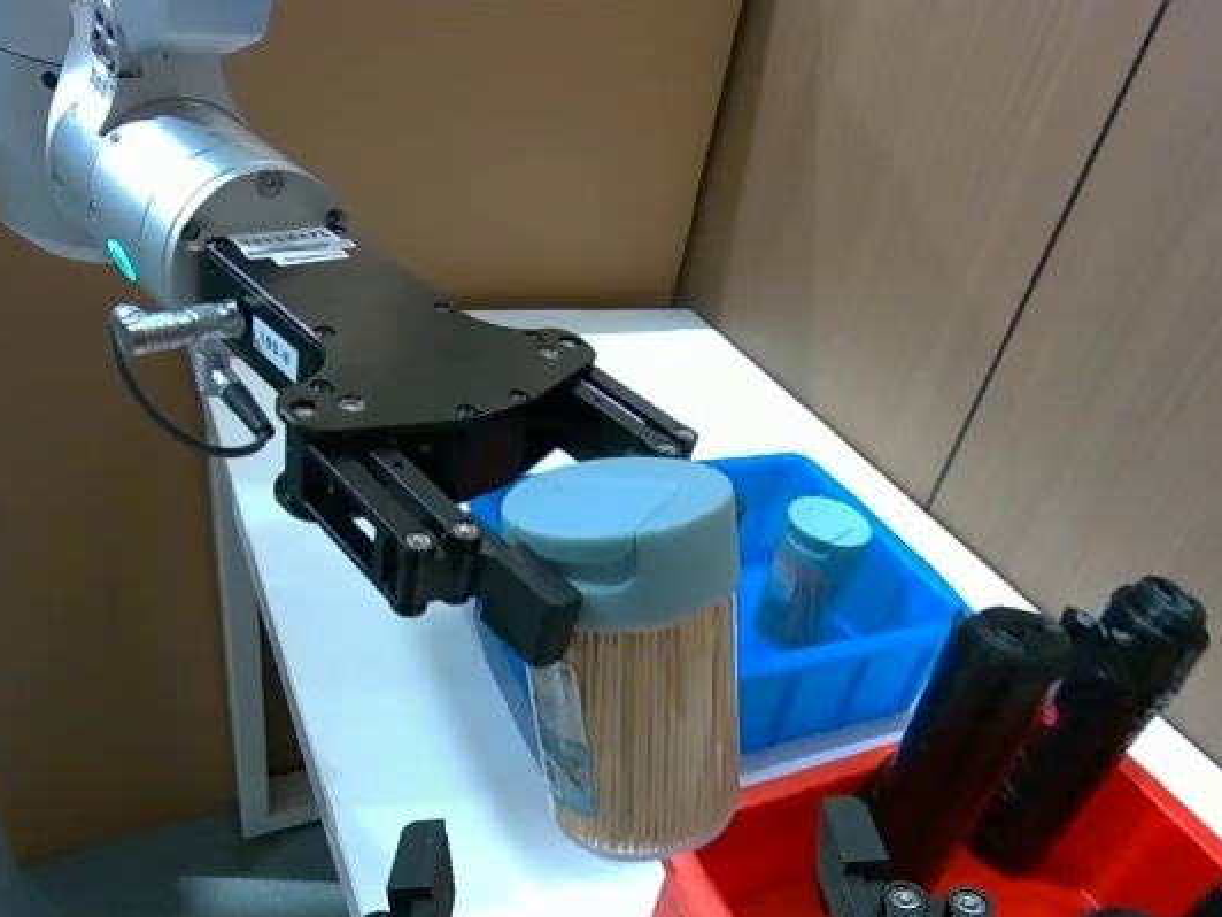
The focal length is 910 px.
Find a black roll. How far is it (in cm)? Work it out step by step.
Position in the image: (1002, 660)
Endpoints: (915, 716), (1007, 767)
Apparent size = sqrt((1007 - 915)**2 + (767 - 716)**2) = 105 px
Real size ~ 3.7 cm
Distance from the camera = focal length * real size / apparent size = 910 * 3.7 / 105 = 32.1 cm
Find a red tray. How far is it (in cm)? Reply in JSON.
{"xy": [1131, 833], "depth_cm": 41.4}
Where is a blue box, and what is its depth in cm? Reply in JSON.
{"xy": [864, 672], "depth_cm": 47.1}
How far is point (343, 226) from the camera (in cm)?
26.1
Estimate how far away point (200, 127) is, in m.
0.251
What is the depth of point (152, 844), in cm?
106.1
